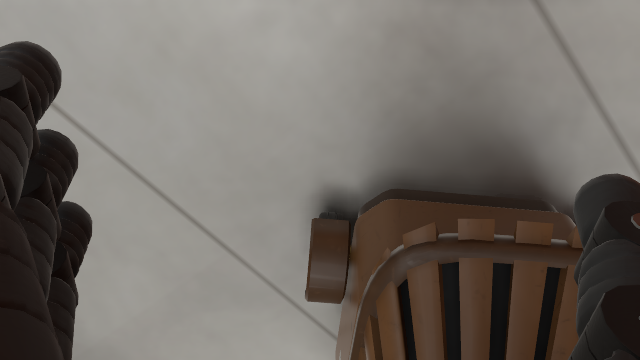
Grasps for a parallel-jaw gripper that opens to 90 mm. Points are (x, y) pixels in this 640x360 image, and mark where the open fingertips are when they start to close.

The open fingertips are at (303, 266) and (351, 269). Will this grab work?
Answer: Yes

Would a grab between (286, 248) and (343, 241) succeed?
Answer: No

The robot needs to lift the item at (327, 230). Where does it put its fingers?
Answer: [[300, 262], [354, 267]]

